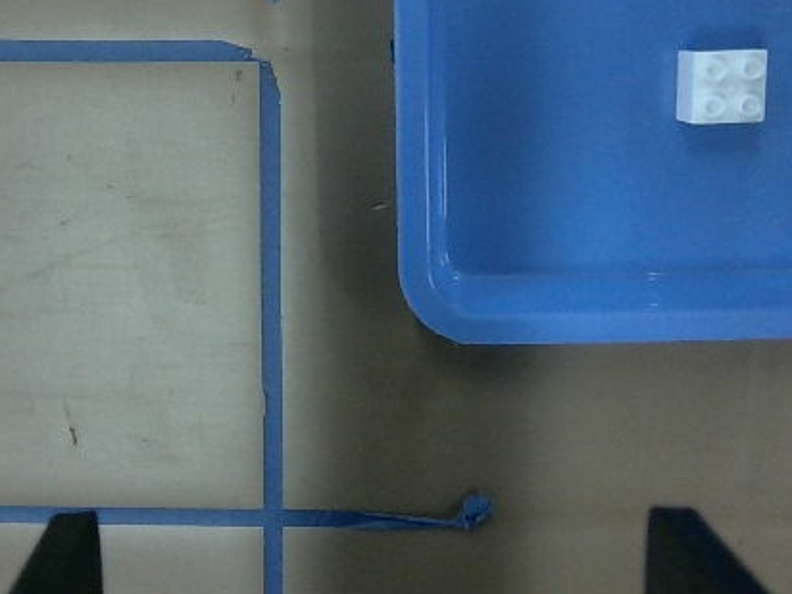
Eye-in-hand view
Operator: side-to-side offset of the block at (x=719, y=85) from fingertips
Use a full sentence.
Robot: The arm's lateral step to align the jaws with the block at (x=719, y=85) is 16.9 cm to the right.
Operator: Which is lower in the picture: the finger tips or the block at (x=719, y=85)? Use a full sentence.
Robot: In the picture, the finger tips appear lower than the block at (x=719, y=85).
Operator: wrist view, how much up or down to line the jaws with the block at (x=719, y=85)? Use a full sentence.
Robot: The gripper-frame vertical offset from the gripper line to the block at (x=719, y=85) comes out to 8.3 cm up.
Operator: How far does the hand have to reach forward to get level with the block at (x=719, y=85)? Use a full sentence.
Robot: The block at (x=719, y=85) lies ahead of the gripper tips, along the gripper axis, by 24.2 cm.
